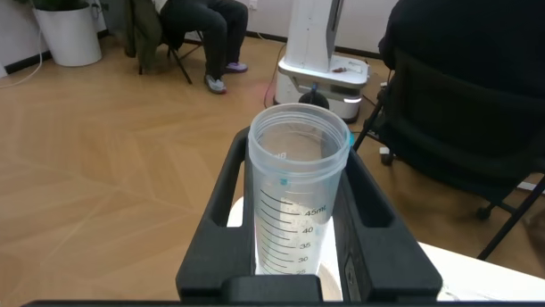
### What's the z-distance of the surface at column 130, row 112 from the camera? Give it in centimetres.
176.5

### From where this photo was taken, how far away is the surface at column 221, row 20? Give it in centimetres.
180.4

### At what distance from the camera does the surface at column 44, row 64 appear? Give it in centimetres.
213.8

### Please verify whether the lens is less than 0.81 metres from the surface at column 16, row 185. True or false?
False.

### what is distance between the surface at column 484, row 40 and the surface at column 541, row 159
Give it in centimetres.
38.0

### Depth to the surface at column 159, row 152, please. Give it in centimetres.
150.1

